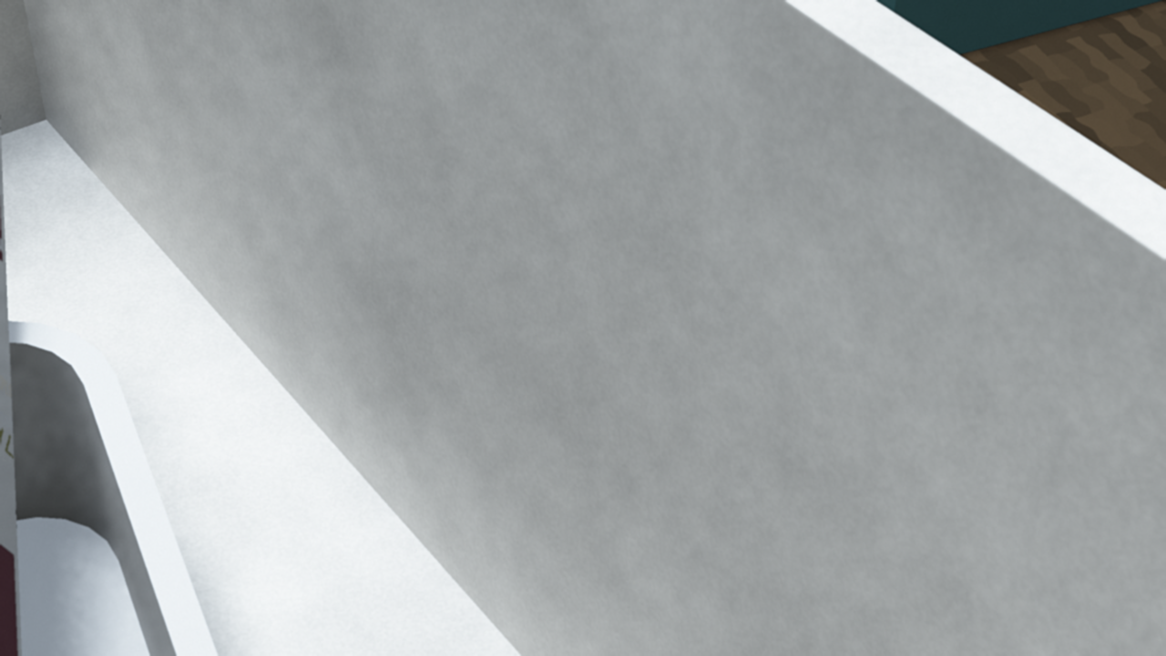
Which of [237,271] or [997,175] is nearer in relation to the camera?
[997,175]

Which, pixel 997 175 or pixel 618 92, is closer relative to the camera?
pixel 997 175

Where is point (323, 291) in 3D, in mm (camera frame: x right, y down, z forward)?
(-50, -7, 371)

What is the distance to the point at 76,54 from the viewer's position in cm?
44.2

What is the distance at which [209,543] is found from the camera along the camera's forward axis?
1.241 feet

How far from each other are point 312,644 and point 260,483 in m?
0.044

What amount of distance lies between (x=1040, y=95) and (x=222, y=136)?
133.1 centimetres

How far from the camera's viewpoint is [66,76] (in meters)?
0.454

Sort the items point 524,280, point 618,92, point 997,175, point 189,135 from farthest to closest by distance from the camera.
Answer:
point 189,135 → point 524,280 → point 618,92 → point 997,175

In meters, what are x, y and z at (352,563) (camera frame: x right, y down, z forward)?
(-0.045, 0.046, 0.375)

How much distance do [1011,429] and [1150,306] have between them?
0.097 ft

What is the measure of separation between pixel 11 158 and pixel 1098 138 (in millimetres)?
1248

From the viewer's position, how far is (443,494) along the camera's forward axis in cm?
36.1

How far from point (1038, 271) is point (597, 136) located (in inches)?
3.17

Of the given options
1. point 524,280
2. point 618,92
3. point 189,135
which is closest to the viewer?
point 618,92

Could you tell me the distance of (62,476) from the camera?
369 millimetres

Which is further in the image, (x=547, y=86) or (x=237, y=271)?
(x=237, y=271)

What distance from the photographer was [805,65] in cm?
22.1

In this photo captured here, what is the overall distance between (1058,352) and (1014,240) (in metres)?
0.013

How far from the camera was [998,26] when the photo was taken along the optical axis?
5.454 feet

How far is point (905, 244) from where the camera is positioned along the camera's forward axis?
21.8cm

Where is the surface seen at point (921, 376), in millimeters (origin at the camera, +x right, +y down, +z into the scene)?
(39, 6, 225)

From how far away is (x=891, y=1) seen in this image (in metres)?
1.594
